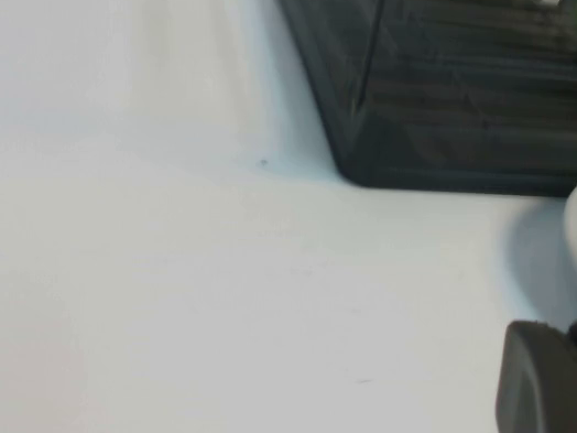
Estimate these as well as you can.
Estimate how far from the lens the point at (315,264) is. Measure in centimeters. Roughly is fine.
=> Around 31 cm.
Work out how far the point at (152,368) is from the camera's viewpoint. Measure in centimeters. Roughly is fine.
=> Close to 25 cm.
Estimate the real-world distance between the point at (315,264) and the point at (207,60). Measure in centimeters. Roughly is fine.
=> My estimate is 20 cm.
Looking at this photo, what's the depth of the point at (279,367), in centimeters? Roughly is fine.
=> Somewhere near 26 cm.
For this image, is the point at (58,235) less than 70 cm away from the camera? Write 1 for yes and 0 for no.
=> 1
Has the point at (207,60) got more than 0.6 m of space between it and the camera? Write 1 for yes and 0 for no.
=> 0
